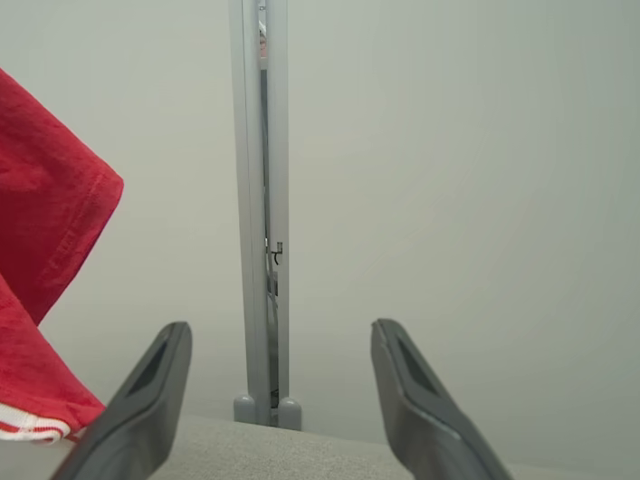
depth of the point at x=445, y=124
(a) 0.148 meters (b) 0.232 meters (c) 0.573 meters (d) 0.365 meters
(c)
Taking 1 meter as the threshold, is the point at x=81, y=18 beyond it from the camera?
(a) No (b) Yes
(a)
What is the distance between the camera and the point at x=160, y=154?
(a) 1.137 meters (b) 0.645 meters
(b)
